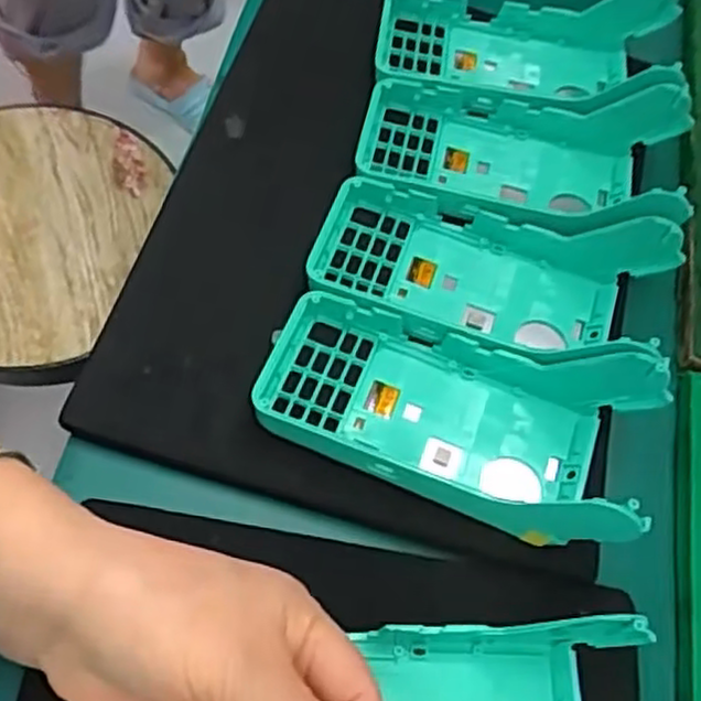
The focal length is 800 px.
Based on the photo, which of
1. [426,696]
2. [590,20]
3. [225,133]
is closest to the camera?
[426,696]

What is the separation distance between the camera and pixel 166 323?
39.4cm

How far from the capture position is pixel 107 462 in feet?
1.21

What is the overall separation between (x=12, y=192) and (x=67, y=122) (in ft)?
0.31

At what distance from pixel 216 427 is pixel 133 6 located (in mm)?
1016

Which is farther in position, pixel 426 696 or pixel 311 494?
pixel 311 494

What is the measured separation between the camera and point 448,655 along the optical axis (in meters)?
0.33

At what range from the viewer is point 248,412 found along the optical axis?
1.192 feet

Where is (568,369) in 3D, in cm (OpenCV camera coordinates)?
(10.0, 0.9, 37.1)

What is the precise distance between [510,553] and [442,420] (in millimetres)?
68

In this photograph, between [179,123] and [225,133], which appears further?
[179,123]

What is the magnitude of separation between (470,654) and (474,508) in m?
0.06

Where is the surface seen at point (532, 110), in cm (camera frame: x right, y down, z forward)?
(10.4, -13.7, 46.5)

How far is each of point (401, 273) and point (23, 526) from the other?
0.762 ft

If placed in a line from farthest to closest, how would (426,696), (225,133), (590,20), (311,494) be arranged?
1. (590,20)
2. (225,133)
3. (311,494)
4. (426,696)

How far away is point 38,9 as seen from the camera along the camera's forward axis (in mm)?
1051

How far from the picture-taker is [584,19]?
49.9 centimetres

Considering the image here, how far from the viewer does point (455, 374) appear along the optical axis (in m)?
0.39

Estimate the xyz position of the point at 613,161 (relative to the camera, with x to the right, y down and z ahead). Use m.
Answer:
(0.153, -0.110, 0.471)

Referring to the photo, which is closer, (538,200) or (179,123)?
(538,200)

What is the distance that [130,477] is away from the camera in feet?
1.21

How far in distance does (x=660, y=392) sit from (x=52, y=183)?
595mm

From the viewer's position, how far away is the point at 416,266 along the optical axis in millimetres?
421
